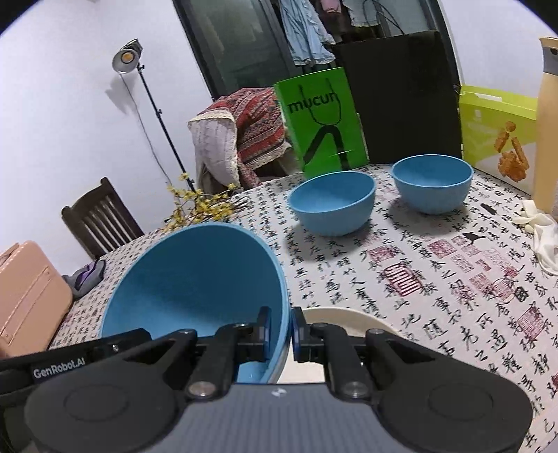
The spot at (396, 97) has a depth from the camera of 19.3in.
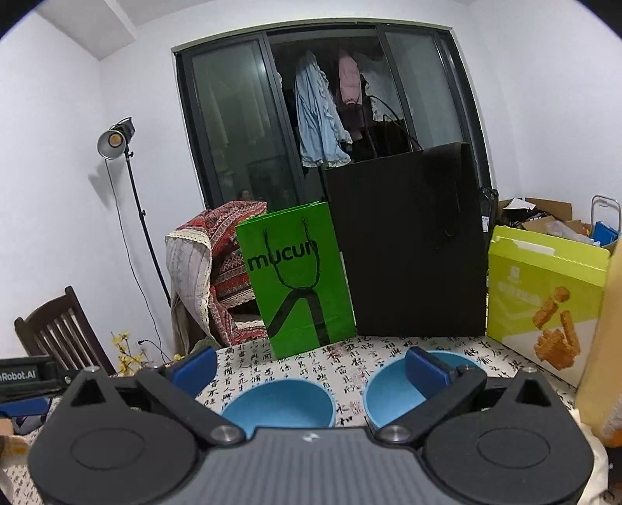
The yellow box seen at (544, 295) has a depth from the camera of 12.1in.
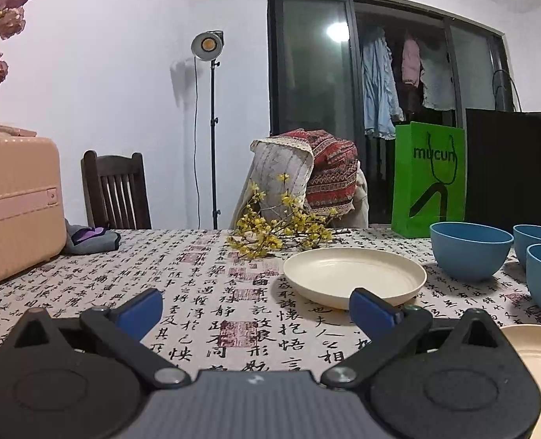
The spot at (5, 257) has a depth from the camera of 12.8in.
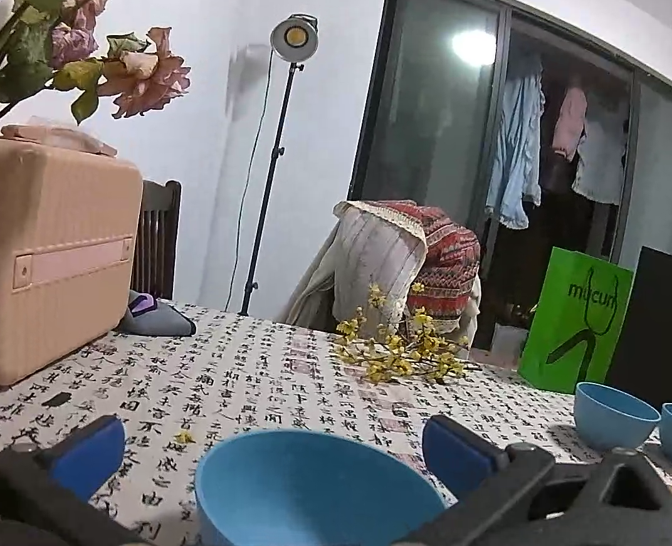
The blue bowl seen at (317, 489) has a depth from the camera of 12.1in.
